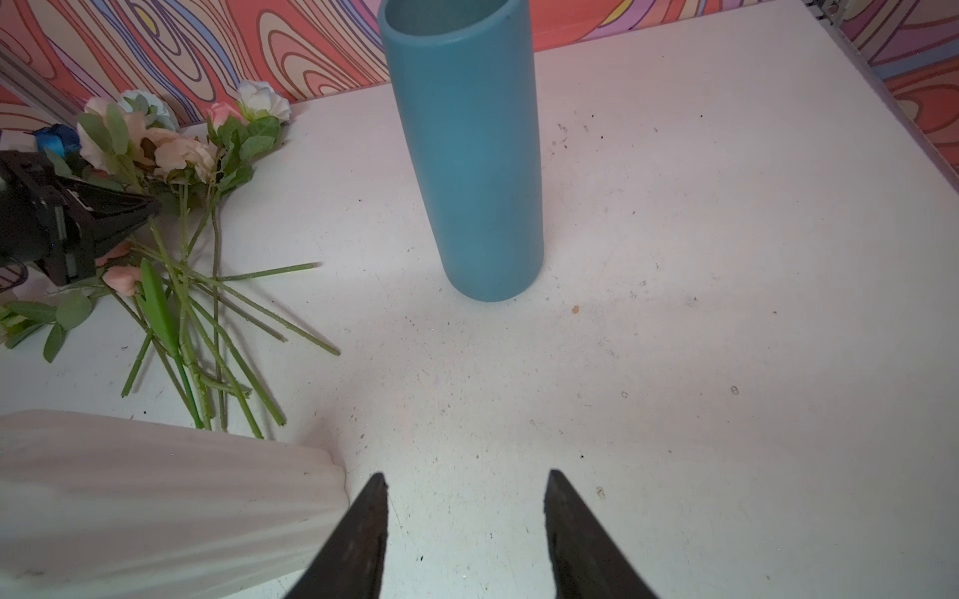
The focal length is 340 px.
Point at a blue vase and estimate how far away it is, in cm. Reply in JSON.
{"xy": [467, 155], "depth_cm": 18.8}
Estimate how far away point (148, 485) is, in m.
0.140
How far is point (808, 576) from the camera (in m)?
0.207
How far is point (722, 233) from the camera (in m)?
0.311
